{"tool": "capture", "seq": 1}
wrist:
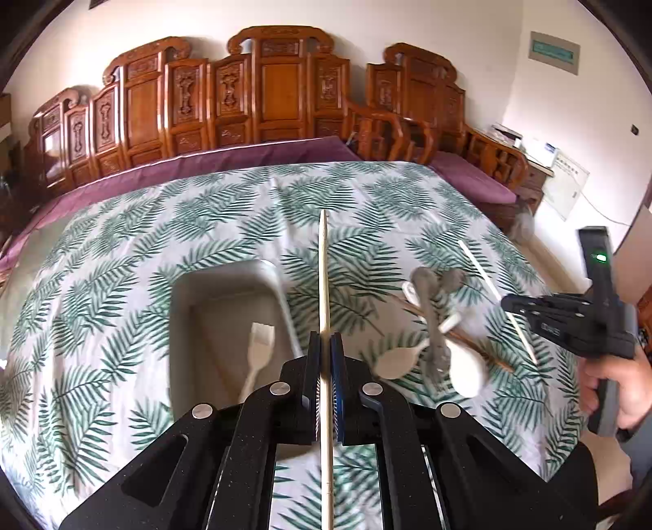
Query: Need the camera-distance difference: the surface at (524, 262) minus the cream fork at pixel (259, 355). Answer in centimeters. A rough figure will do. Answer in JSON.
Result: {"value_cm": 18}
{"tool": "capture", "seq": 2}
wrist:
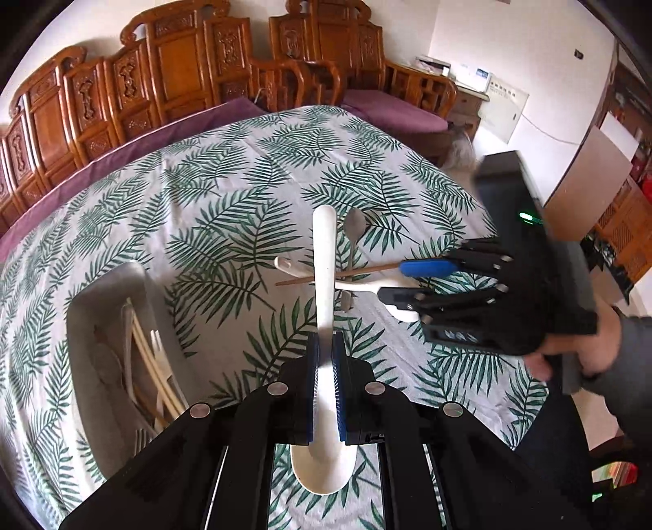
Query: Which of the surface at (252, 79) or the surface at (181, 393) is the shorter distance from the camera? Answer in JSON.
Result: {"value": "surface at (181, 393)"}
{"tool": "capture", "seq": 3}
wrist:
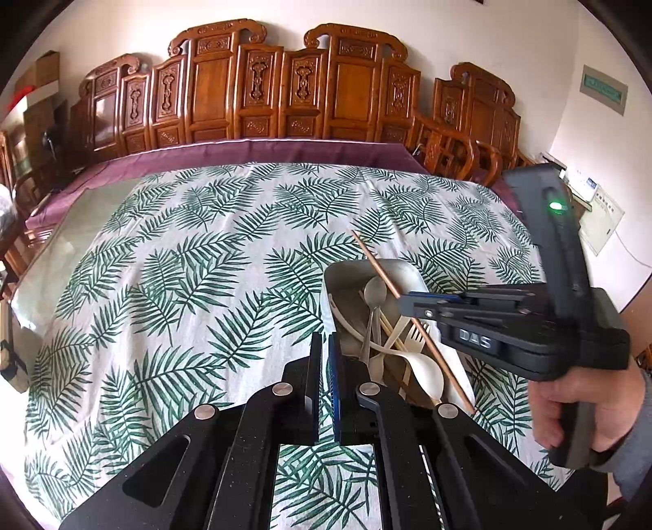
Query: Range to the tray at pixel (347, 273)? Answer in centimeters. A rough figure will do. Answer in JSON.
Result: {"value_cm": 31}
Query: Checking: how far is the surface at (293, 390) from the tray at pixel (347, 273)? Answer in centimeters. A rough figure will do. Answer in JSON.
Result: {"value_cm": 23}
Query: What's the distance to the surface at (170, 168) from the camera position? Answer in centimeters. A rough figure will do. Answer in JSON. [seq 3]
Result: {"value_cm": 79}
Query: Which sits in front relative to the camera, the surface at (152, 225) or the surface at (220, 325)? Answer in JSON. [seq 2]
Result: {"value": "surface at (220, 325)"}
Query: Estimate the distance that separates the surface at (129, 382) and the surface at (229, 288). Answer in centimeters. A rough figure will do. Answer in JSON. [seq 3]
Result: {"value_cm": 18}
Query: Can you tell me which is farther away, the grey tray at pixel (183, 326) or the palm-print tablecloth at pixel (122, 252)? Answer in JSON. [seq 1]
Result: {"value": "palm-print tablecloth"}
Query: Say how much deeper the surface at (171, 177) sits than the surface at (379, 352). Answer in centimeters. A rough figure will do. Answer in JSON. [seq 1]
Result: {"value_cm": 52}
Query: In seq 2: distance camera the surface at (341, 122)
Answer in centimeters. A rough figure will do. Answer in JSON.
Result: {"value_cm": 54}
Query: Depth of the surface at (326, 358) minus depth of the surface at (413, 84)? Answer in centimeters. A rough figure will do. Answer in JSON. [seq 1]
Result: {"value_cm": -93}
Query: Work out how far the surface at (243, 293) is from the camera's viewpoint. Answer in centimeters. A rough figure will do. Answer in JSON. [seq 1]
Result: {"value_cm": 30}
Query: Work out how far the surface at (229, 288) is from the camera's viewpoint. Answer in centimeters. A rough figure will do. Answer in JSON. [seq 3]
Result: {"value_cm": 32}
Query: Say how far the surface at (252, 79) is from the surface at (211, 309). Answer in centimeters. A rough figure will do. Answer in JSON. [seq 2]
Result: {"value_cm": 116}
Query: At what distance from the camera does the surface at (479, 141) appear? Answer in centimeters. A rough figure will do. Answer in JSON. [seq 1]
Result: {"value_cm": 114}
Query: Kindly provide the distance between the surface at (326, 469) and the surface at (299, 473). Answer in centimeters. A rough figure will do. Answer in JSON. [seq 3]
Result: {"value_cm": 3}
